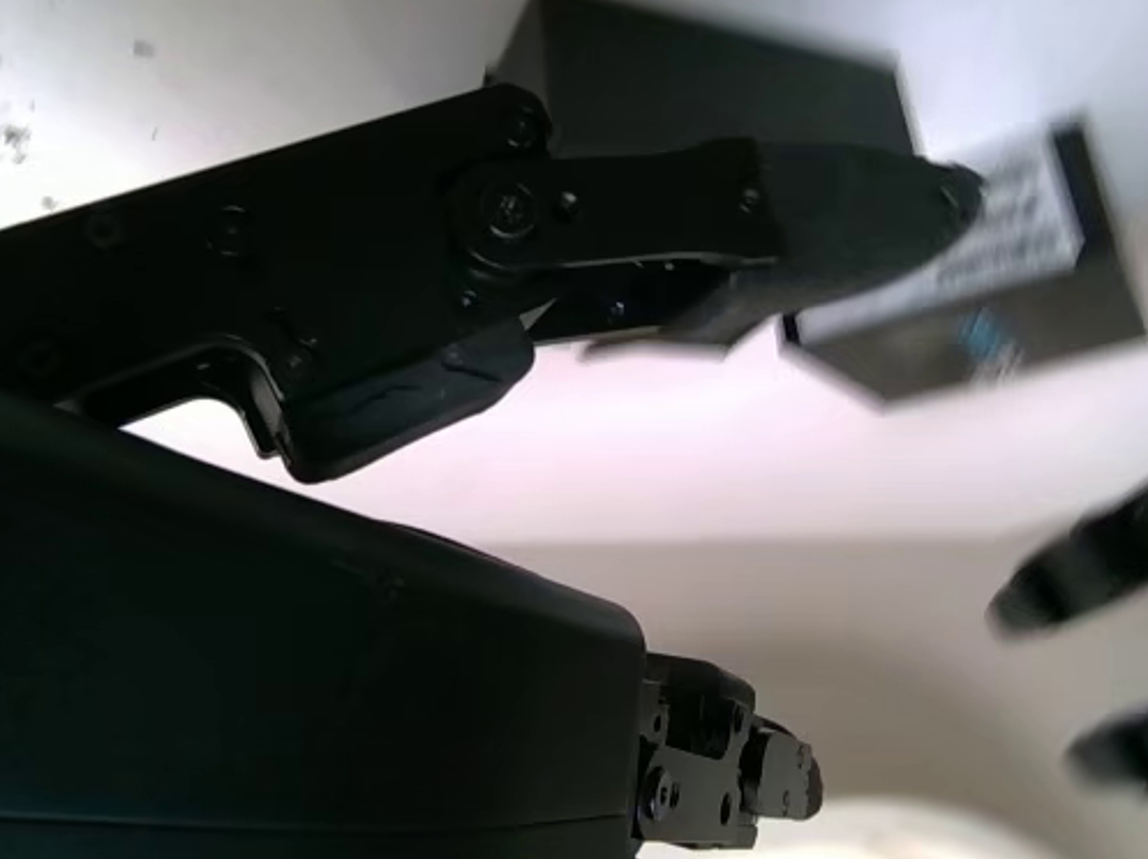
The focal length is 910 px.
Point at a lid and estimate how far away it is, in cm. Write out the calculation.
Position in the image: (989, 292)
Edges: (778, 332), (1117, 225)
Size in the image = sqrt((1117 - 778)^2 + (332 - 225)^2) = 355 px
Physical size ≈ 9.1 cm
Depth = focal length * physical size / size in the image = 910 * 9.1 / 355 = 23.3 cm
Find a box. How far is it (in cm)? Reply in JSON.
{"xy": [701, 70], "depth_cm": 18.2}
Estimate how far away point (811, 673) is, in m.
1.099
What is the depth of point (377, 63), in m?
0.196
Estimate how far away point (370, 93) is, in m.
0.205
